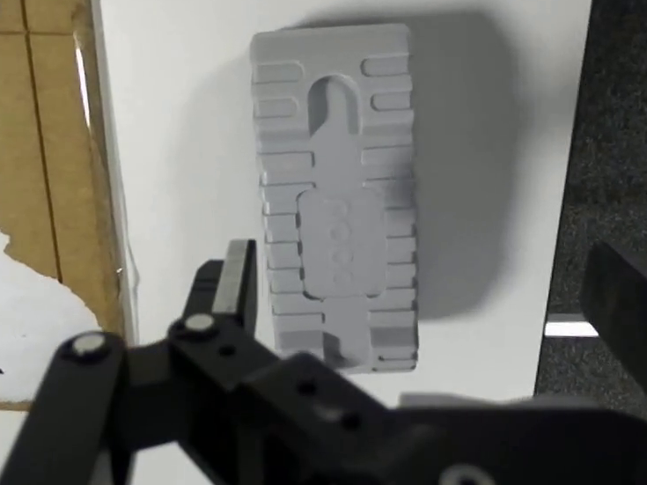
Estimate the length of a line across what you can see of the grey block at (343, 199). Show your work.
Real size ~ 4.8 cm
Endpoints: (262, 204), (412, 196)
Size in the image = sqrt((412 - 262)**2 + (204 - 196)**2) = 150 px
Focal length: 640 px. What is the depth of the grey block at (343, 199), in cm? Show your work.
Depth = focal length * real size / size in the image = 640 * 4.8 / 150 = 20.5 cm
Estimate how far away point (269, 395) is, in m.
0.092
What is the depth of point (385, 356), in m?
0.230
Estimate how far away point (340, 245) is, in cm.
21.2
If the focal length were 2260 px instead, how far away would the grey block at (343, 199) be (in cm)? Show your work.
Depth = focal length * real size / size in the image = 2260 * 4.8 / 150 = 72.3 cm
